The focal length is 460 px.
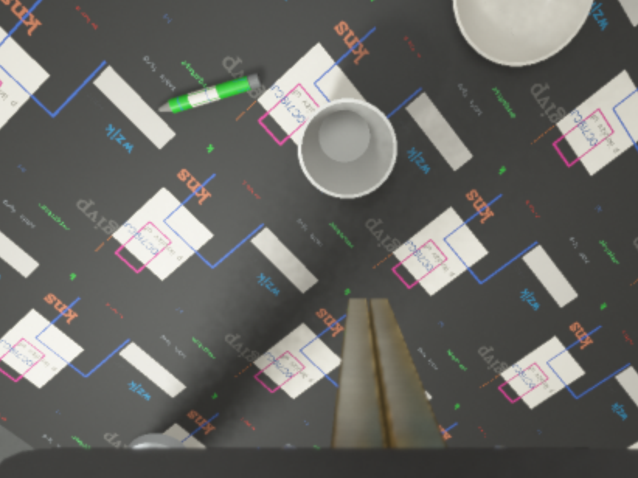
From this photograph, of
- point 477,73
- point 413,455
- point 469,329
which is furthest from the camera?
point 469,329

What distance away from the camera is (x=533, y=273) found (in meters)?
0.550

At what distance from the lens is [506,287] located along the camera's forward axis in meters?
0.557

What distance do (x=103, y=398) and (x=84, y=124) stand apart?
0.353 meters

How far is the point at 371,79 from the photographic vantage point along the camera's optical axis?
0.480 meters

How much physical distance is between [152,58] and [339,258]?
0.962 feet

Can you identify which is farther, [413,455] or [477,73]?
[477,73]

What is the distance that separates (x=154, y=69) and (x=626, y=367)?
2.254ft

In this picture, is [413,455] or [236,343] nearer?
[413,455]

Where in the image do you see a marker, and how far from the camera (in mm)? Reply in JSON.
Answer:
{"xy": [211, 93], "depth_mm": 476}

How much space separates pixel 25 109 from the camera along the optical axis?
1.642ft

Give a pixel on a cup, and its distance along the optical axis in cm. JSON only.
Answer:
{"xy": [346, 148], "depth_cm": 50.0}

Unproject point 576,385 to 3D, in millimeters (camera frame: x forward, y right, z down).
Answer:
(604, 351, 200)

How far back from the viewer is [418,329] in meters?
0.580

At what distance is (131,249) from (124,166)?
97 millimetres

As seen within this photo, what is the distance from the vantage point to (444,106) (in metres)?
0.486

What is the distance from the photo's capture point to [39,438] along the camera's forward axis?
648 mm

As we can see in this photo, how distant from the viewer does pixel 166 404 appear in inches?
24.63

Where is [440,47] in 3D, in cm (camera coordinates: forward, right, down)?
(46.7, 12.6, -19.9)
